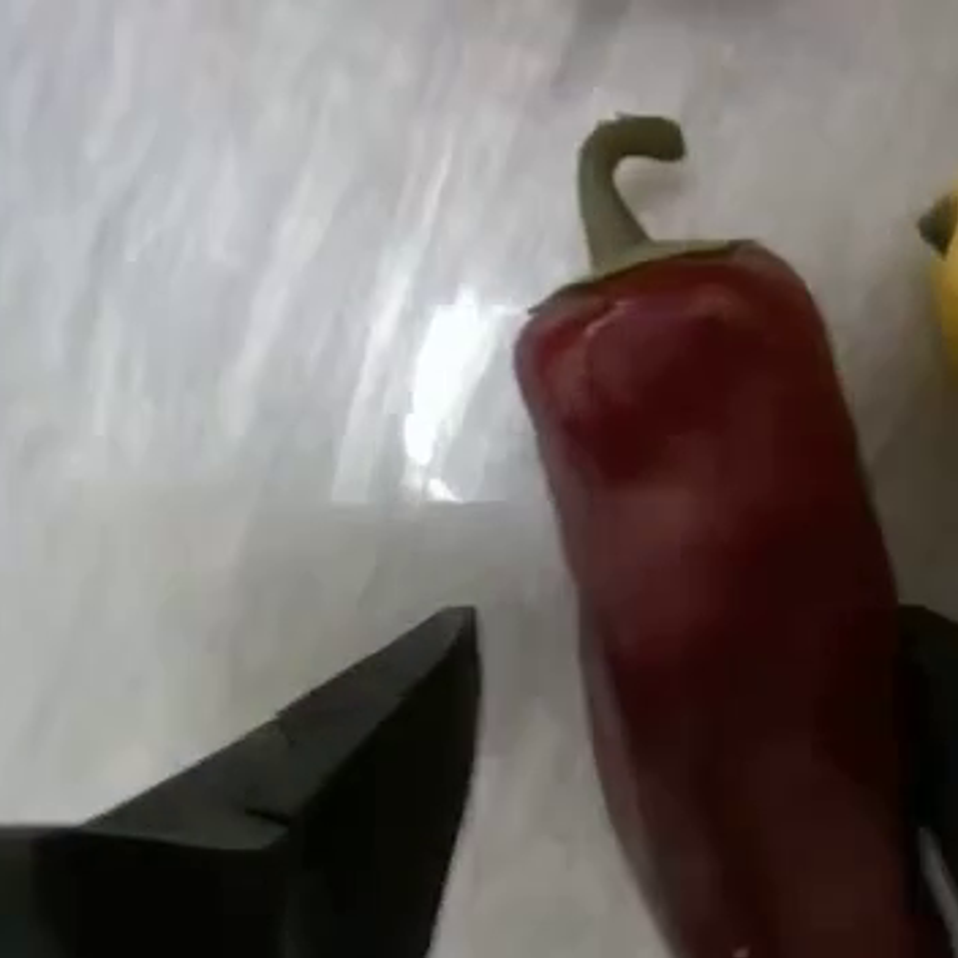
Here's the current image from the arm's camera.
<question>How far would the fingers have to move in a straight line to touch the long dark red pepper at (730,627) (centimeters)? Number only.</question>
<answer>2.1</answer>
